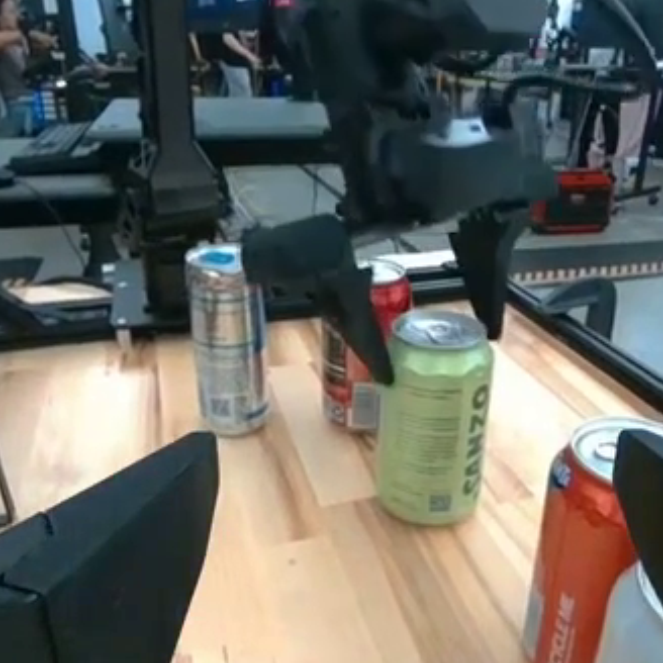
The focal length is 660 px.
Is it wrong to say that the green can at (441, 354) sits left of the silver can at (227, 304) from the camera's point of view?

yes

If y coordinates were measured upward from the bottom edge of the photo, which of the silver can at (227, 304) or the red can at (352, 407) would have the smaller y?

the red can

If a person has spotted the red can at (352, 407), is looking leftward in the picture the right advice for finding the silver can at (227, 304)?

yes

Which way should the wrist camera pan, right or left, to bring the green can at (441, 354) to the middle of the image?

right

